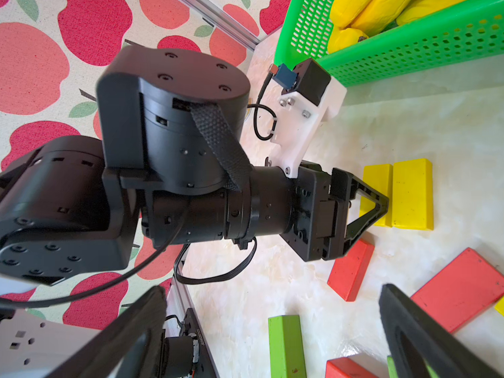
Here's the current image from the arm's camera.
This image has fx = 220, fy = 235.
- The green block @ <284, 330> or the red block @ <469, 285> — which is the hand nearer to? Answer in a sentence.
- The red block is closer.
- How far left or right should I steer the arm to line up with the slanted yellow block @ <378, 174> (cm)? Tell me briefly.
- 11.3 cm right, more or less.
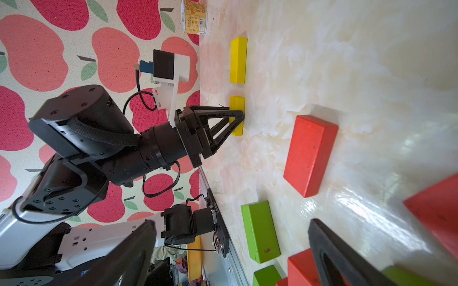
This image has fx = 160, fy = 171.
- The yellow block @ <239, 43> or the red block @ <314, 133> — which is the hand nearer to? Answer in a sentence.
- The red block is closer.
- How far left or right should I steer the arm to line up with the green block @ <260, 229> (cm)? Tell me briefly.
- 3.6 cm right, more or less.
